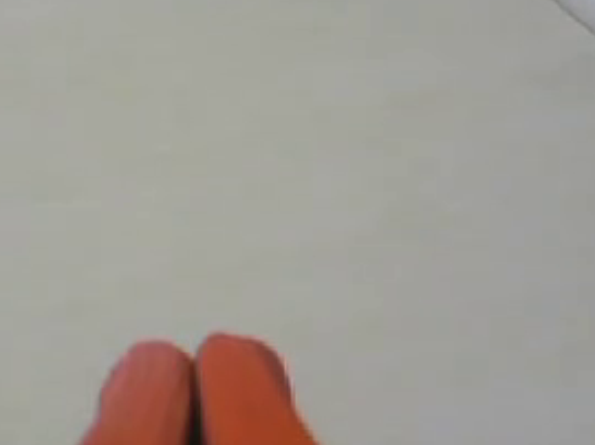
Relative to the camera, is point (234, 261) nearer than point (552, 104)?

yep

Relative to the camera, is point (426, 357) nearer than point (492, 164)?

yep

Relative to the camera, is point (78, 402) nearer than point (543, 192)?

yep

